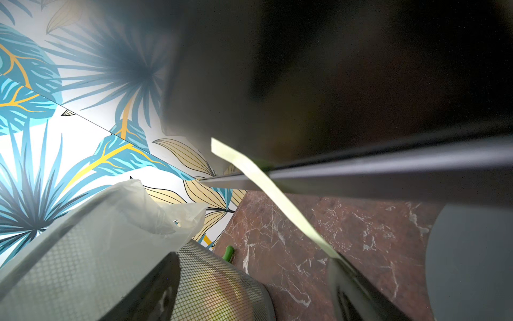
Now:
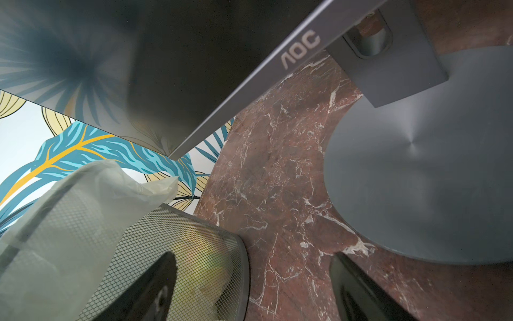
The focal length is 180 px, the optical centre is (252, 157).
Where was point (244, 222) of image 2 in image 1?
[278, 276]
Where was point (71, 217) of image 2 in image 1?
[54, 278]
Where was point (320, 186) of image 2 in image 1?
[413, 290]
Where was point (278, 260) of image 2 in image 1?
out of view
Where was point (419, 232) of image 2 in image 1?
out of view
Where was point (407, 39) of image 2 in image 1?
out of view
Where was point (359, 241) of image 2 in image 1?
out of view
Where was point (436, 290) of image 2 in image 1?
out of view
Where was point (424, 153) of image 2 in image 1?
out of view
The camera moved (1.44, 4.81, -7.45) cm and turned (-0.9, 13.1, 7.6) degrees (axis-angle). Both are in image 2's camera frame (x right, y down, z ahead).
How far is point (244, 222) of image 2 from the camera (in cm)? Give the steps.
In image 1: (278, 276)
Lens distortion: small, but non-square pixels can throw off triangulation
Depth by eye ≈ 37.6 cm
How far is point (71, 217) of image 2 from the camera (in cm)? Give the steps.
In image 1: (54, 278)
Lens distortion: small, but non-square pixels can throw off triangulation
Depth by eye ≈ 17.4 cm
